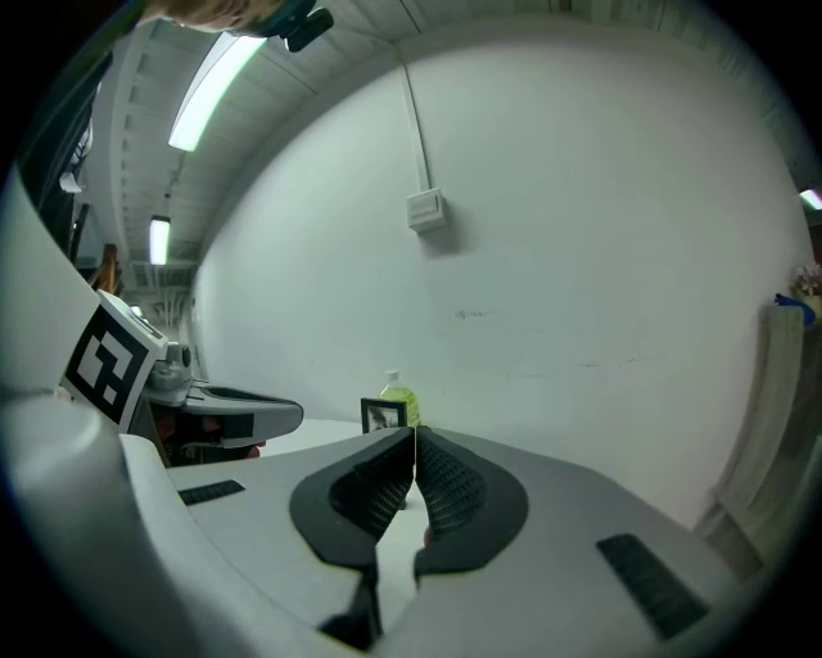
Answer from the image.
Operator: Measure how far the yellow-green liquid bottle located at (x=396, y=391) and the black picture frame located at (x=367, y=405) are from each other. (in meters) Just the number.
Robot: 0.073
